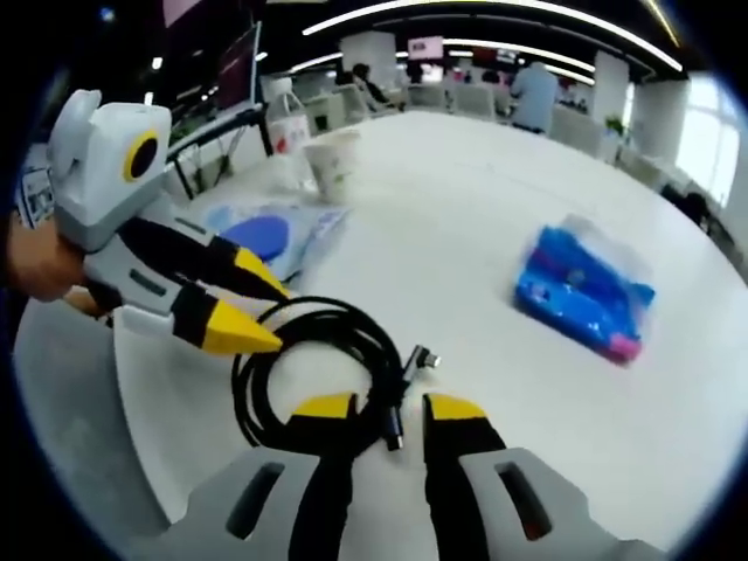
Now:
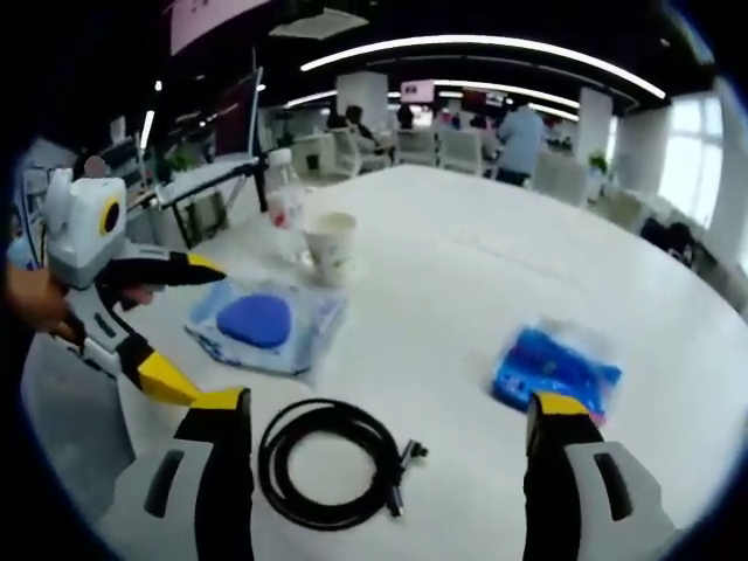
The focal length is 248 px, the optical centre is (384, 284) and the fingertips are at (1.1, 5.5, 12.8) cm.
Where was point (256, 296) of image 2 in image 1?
[255, 218]
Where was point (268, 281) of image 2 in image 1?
[268, 204]
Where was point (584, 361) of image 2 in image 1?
[615, 276]
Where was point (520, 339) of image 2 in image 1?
[543, 241]
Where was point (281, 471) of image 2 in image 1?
[259, 395]
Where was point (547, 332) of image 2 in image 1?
[574, 234]
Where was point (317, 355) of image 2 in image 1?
[311, 260]
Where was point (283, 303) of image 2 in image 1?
[282, 221]
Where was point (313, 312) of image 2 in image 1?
[312, 225]
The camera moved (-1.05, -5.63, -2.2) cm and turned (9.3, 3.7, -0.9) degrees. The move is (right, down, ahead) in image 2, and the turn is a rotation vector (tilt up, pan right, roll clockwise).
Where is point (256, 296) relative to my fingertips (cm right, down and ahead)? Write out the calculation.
In image 1: (255, 218)
Lens distortion: too large to triangulate
Depth ≈ 29.8 cm
Right of the camera ≈ -17.0 cm
Down from the camera ≈ 1.6 cm
Offset = (right, down, depth) - fingertips = (-17.0, 1.6, 29.8) - (1.1, 5.5, 12.8) = (-18.1, -3.9, 17.0) cm
Would closing now pinch that exact spot? no
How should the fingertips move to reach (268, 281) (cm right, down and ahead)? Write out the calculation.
In image 1: (268, 204)
Lens distortion: too large to triangulate
Depth ≈ 32.0 cm
Right of the camera ≈ -16.3 cm
Down from the camera ≈ -0.5 cm
Offset = (right, down, depth) - fingertips = (-16.3, -0.5, 32.0) - (1.1, 5.5, 12.8) = (-17.4, -6.0, 19.2) cm
Would closing now pinch that exact spot? no
